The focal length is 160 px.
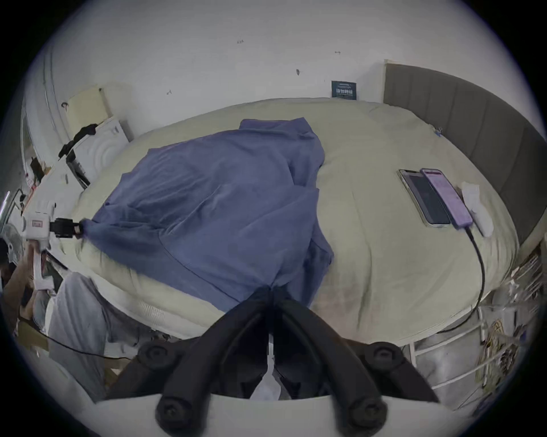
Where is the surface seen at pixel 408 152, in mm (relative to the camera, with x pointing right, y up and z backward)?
(346, 170, -297)

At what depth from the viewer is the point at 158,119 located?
0.993 m

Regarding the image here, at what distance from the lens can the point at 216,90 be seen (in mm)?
858

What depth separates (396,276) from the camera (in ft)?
0.515

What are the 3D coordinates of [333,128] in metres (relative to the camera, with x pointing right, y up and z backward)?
(0.174, 0.262, -0.402)

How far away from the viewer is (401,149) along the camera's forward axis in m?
0.306

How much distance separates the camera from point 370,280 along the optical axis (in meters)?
0.163

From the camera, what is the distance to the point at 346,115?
18.75 inches

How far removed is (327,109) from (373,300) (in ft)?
2.244

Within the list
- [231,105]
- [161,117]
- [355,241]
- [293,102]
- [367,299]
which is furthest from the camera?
[161,117]

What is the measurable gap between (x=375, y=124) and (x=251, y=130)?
15.77 inches

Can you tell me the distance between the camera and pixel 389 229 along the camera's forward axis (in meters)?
0.196

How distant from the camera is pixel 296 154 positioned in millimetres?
315

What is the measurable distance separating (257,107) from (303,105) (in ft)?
0.763

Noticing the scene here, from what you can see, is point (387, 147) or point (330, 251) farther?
point (387, 147)

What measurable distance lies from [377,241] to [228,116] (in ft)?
2.555

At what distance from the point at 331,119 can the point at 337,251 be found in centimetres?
46.8

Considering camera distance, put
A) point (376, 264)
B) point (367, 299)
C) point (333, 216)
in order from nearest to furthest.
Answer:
point (367, 299) → point (376, 264) → point (333, 216)

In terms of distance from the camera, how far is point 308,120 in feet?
1.532

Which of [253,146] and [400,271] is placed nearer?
[400,271]

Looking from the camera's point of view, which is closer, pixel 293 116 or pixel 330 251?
pixel 330 251

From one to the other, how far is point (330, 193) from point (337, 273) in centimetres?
13.1

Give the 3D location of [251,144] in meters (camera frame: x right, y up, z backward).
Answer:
(-0.050, 0.171, -0.348)
